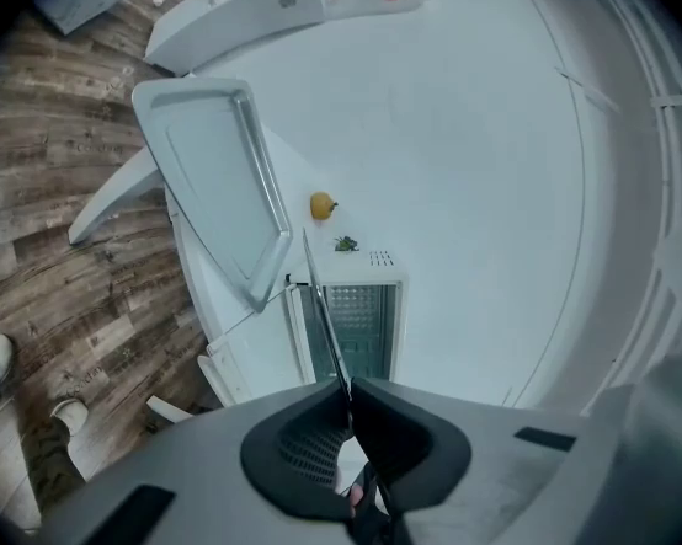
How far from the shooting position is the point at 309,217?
2.018 feet

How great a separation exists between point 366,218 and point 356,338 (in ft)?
1.562

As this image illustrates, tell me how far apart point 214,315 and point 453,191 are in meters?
0.839

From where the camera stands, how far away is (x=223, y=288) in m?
0.221

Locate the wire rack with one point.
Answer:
[321, 314]

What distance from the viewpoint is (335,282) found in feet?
1.230

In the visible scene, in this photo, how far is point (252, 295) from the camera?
0.880ft

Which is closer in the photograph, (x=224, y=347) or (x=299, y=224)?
(x=224, y=347)

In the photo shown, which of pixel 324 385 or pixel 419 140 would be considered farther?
pixel 419 140

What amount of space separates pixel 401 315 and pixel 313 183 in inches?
21.77

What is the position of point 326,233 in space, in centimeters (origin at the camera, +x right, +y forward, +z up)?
(-5.8, 75.5, 16.1)

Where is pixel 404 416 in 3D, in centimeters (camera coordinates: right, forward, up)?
(2.5, 6.0, -5.8)

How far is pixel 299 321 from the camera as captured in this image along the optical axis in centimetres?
41.1

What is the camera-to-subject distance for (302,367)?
16.88 inches

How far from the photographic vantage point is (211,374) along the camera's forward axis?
20.9cm

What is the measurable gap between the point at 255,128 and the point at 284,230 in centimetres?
20.4

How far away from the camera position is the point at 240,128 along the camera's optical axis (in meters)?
0.241

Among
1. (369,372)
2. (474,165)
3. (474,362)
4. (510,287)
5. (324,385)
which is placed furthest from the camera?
(474,362)
